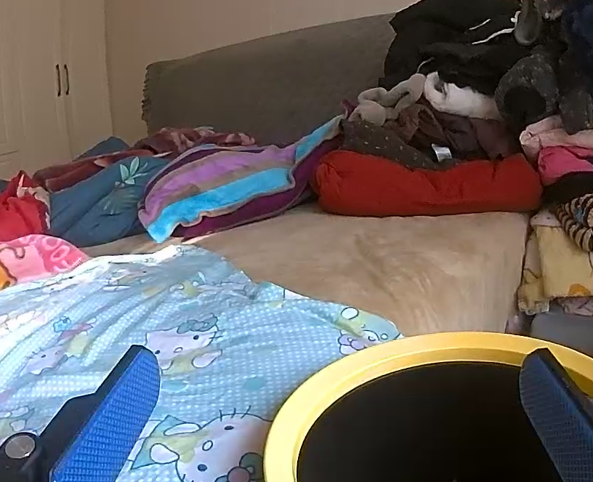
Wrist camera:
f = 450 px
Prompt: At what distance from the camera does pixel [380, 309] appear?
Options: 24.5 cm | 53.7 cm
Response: 53.7 cm

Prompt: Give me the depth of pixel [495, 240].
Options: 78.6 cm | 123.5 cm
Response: 78.6 cm

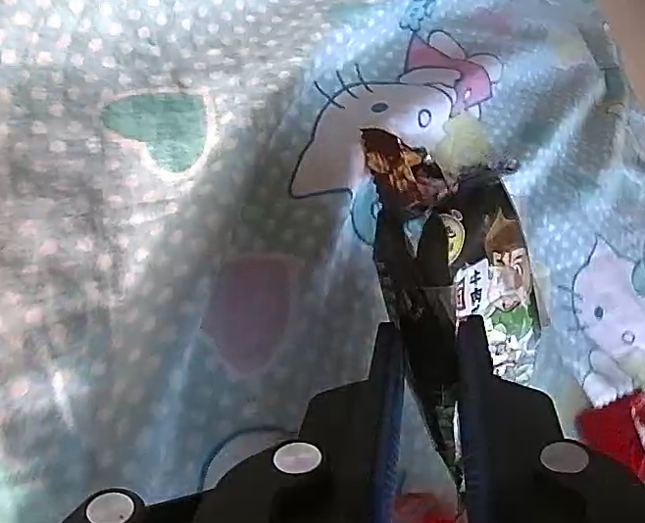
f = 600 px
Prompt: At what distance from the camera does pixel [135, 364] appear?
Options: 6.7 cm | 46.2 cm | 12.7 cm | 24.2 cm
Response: 12.7 cm

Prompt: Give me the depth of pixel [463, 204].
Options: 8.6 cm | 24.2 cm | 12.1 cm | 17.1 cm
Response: 12.1 cm

